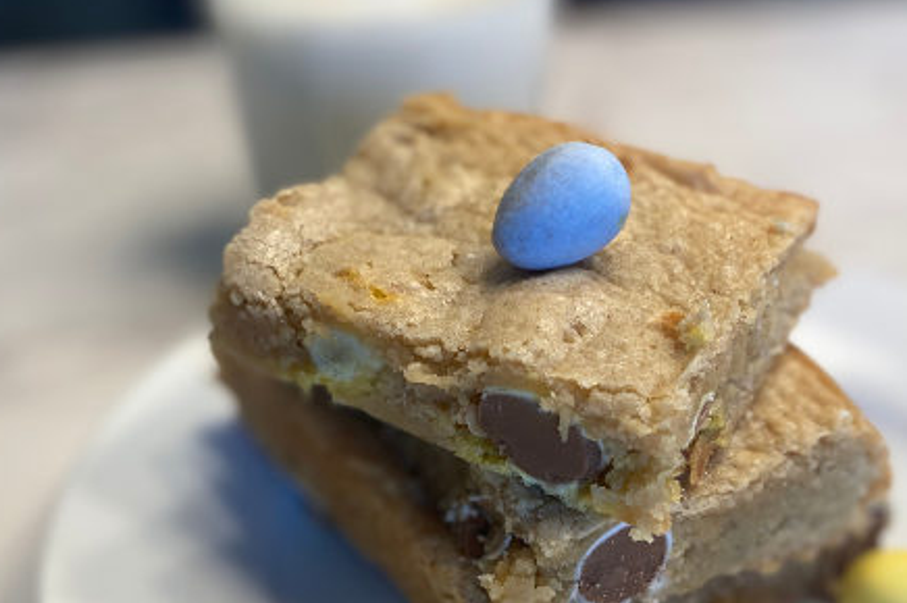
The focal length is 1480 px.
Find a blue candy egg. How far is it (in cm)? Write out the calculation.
Position in the image: (562, 206)
Endpoints: (502, 254), (618, 163)
Span in the image = √((618 − 502)² + (254 − 163)²) = 147 px
True span ≈ 2.4 cm
Distance = focal length × true span ÷ span in the image = 1480 × 2.4 ÷ 147 = 24.2 cm
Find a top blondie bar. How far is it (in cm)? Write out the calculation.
Position in the image: (508, 329)
Endpoints: (225, 258), (783, 346)
Span in the image = √((783 − 225)² + (346 − 258)²) = 565 px
True span ≈ 9.5 cm
Distance = focal length × true span ÷ span in the image = 1480 × 9.5 ÷ 565 = 24.9 cm
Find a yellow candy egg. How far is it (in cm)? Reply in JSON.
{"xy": [893, 599], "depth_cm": 26.8}
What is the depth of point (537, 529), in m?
0.246
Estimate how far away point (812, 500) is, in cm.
27.0
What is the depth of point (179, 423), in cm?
32.3
